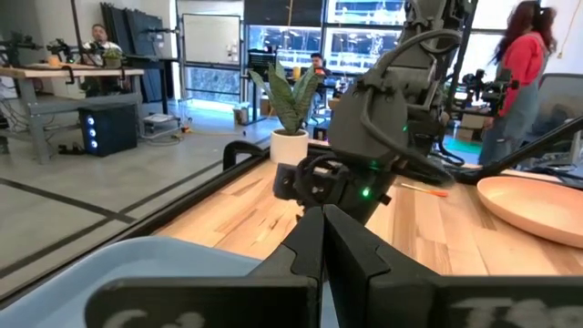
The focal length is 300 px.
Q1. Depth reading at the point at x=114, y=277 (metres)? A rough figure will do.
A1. The point at x=114, y=277 has a depth from the camera of 0.3 m.

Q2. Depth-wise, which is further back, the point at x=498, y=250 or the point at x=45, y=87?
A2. Comparing the point at x=45, y=87 and the point at x=498, y=250, the more distant object is the point at x=45, y=87.

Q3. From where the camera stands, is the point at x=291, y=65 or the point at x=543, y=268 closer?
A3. The point at x=291, y=65 and the point at x=543, y=268 differ in depth, and the closer of them is the point at x=543, y=268.

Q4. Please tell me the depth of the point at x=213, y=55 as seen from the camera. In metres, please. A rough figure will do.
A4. Along the camera's viewing axis, the point at x=213, y=55 is 4.3 m out.

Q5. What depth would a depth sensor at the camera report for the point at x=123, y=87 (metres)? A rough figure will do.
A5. Along the camera's viewing axis, the point at x=123, y=87 is 3.2 m out.

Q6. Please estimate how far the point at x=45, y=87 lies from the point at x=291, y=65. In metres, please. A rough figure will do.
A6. The point at x=291, y=65 lies at a distance from the point at x=45, y=87 of about 2.7 m.

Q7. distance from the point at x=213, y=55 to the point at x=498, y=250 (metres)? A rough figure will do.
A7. Straight-line distance, the point at x=213, y=55 to the point at x=498, y=250: 4.5 m.

